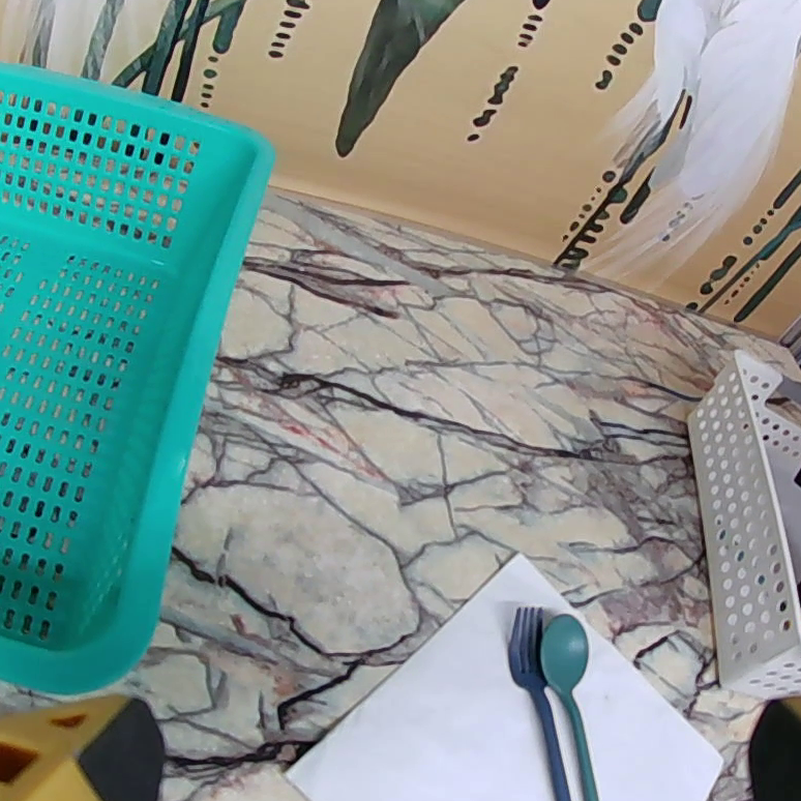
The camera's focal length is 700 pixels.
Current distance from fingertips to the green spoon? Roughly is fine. About 288 millimeters.
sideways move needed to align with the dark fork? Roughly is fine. 52 millimeters right to line up with the dark fork.
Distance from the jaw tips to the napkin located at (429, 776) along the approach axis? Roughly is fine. Still 121 millimeters.
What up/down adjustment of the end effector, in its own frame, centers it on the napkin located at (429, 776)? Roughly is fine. In gripper coordinates, the vertical correction needed to align with the napkin located at (429, 776) is 210 millimeters down.
